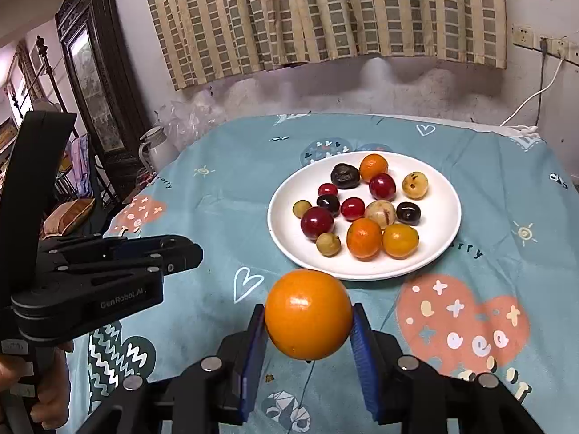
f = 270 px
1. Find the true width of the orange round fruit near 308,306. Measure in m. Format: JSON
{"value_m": 0.035}
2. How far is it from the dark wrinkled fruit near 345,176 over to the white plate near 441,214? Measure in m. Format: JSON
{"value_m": 0.156}
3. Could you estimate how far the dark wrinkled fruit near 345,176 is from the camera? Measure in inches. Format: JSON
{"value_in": 15.9}
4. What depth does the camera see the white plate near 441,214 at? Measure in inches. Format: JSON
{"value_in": 12.9}
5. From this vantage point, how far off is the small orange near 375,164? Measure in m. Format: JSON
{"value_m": 0.387}
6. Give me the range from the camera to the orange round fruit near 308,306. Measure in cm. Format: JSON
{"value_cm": 9.9}
